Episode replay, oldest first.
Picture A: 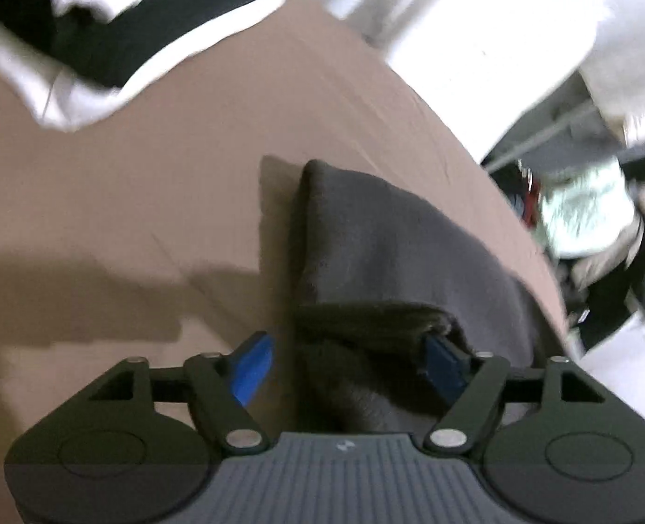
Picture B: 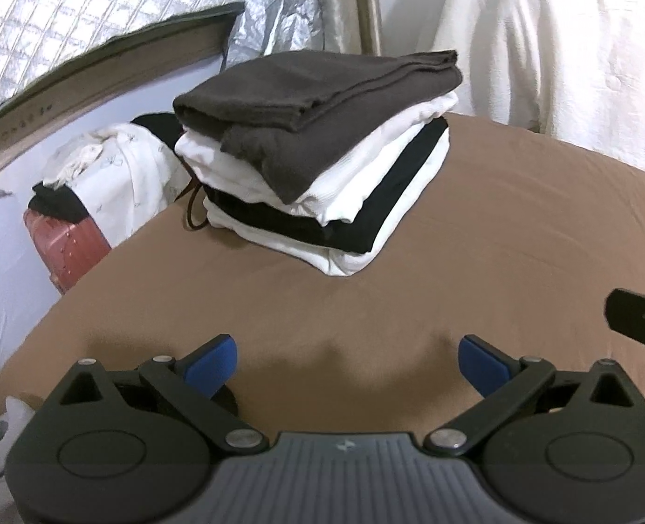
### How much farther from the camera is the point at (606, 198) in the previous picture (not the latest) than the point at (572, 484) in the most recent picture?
98.7 cm

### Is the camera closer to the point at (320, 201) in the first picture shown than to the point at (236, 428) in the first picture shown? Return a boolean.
False

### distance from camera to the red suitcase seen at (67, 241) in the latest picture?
46.7 cm

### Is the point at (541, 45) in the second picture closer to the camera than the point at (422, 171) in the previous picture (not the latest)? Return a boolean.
False

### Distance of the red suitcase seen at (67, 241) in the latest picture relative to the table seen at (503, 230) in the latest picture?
67.3 cm

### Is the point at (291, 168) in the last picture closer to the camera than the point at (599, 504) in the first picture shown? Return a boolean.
False

